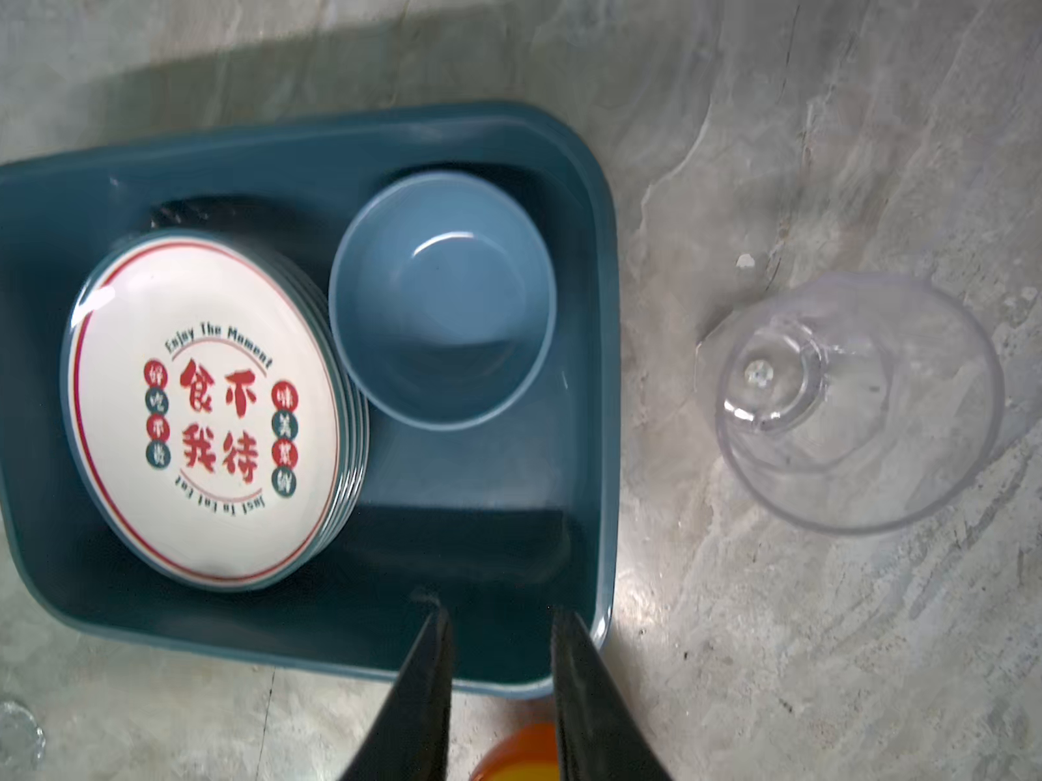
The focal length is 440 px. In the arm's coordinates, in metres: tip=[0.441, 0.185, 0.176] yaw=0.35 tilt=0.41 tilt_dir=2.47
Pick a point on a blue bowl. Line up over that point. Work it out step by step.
Blue bowl: pixel (441, 299)
Spot straight below the gripper: (559, 442)
Offset right in the picture ≈ -0.067 m
Offset up in the picture ≈ 0.077 m
Picture right, in the arm's axes = (cos(yaw), sin(yaw)) = (cos(0.35), sin(0.35)) = (0.939, 0.343)
Picture up, in the arm's axes = (-sin(yaw), cos(yaw)) = (-0.343, 0.939)
Move = offset right × picture right + offset up × picture up = -0.067 × (0.939, 0.343) + 0.077 × (-0.343, 0.939) = (-0.089, 0.049) m
Target = tip + move = (0.441, 0.185) + (-0.089, 0.049) = (0.352, 0.234) m
Length of the move = √((-0.089)² + 0.049²) = 0.102 m
Lined up before moving (within 0.02 m)? 0.102 ≥ 0.02, so no
